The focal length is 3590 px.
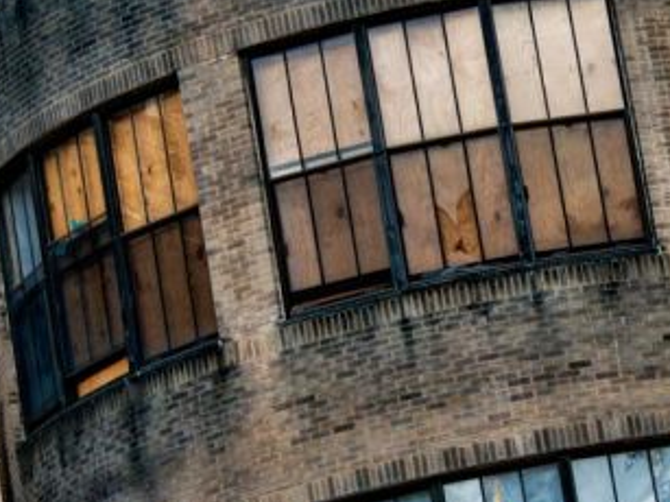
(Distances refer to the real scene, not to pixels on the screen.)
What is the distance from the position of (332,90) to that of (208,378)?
237 centimetres

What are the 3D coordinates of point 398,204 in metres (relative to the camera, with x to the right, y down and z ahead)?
(0.47, -0.35, 26.79)

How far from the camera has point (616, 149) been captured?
87.8 feet

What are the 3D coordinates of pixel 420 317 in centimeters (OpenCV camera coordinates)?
(63, 49, 2646)

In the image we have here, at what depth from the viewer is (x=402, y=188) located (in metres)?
26.8

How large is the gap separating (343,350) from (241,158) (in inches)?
70.5

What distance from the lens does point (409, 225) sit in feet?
87.8

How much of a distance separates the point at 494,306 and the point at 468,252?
0.52 m

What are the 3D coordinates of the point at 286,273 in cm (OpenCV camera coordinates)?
(-36, 17, 2710)

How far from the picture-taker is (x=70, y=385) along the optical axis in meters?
28.5

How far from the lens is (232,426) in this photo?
26979 mm

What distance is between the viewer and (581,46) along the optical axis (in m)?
27.0

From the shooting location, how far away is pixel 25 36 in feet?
95.8

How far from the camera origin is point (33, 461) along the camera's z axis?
28.9 m

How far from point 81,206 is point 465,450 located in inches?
169

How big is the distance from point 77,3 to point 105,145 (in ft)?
4.05

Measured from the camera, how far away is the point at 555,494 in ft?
85.2

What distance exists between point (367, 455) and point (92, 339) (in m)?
3.12
